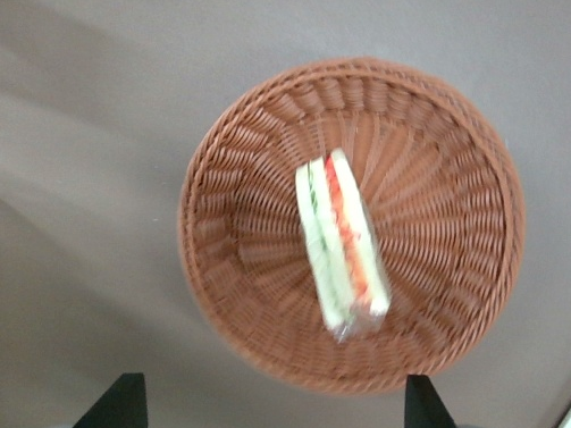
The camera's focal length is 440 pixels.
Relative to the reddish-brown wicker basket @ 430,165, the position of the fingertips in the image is lower.
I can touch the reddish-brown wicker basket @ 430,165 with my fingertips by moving 12.0 cm to the right, 7.9 cm up and 24.6 cm forward.
